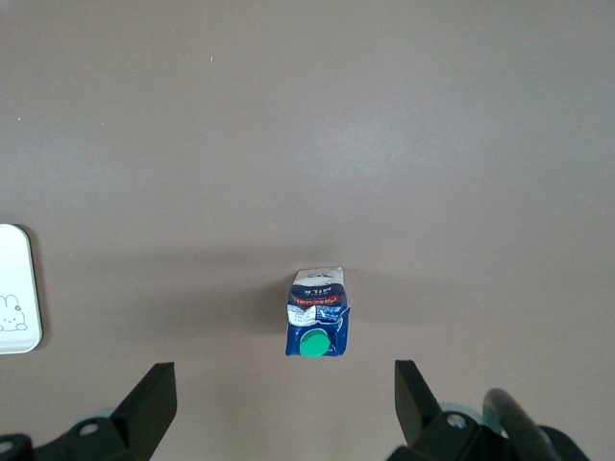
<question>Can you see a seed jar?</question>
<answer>No.</answer>
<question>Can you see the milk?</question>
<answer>Yes.</answer>
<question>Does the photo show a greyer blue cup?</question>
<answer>No.</answer>
